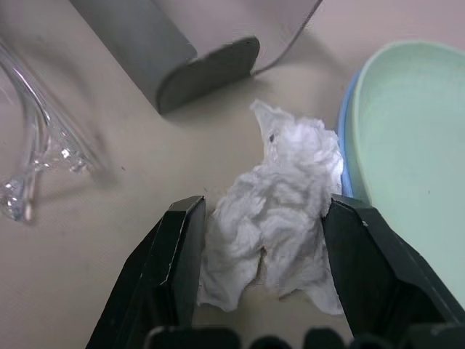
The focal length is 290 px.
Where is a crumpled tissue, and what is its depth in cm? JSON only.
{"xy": [280, 215], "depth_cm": 9.7}
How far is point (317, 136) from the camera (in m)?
0.117
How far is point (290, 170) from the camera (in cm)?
10.2
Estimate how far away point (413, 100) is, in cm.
16.4
